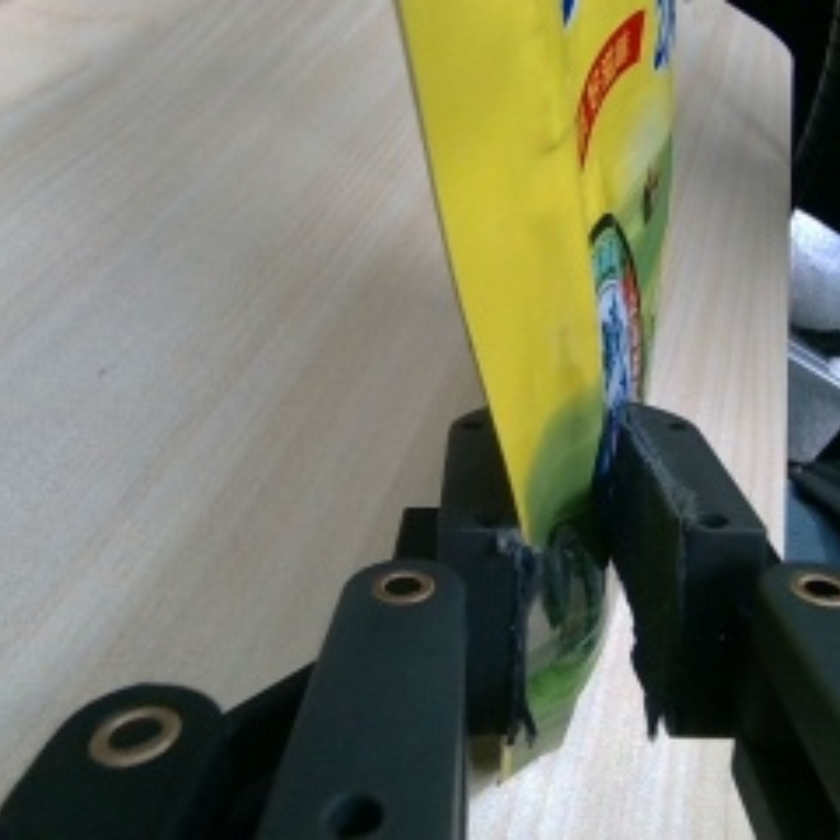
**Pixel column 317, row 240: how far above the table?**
0.000 m.

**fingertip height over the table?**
0.060 m.

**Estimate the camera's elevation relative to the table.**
0.144 m.

